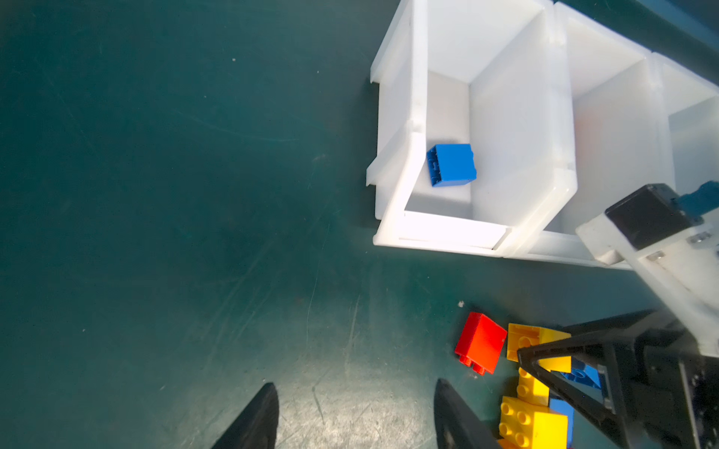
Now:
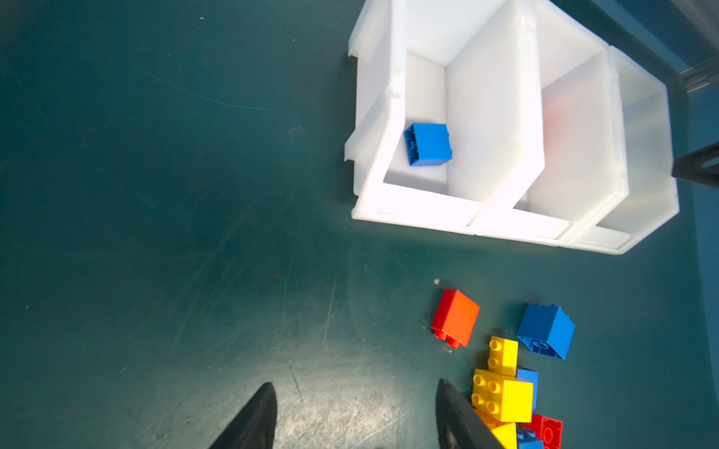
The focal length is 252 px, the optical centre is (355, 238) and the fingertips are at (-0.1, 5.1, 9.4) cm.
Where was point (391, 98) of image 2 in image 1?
[412, 132]
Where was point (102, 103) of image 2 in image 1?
[147, 145]
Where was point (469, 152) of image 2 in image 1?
[495, 172]
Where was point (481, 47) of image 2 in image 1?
[506, 65]
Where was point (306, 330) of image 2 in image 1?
[328, 354]
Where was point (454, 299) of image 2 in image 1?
[478, 323]
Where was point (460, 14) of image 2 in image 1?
[484, 34]
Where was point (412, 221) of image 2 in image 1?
[435, 246]
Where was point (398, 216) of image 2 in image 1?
[420, 241]
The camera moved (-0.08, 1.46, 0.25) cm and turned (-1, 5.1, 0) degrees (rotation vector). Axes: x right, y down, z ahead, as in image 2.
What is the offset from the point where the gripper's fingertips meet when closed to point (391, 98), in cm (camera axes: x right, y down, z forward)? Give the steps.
Match in image 1: (412, 132)
Lens distortion: small, but non-square pixels can throw off triangulation
Depth by eye ≈ 14.1 cm
Right of the camera ≈ 2.0 cm
Down from the camera ≈ -7.3 cm
Offset = (right, down, depth) − fingertips = (2.0, -7.3, 14.1) − (-0.1, 5.1, 9.4) = (2.1, -12.4, 4.7) cm
Between the fingers? no
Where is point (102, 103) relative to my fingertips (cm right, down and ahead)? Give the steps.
Match in image 1: (147, 145)
Lens distortion: small, but non-square pixels can throw off triangulation
Depth by eye ≈ 15.4 cm
Right of the camera ≈ -15.5 cm
Down from the camera ≈ -7.8 cm
Offset = (right, down, depth) − fingertips = (-15.5, -7.8, 15.4) − (-0.1, 5.1, 9.4) = (-15.4, -12.9, 6.0) cm
Between the fingers? no
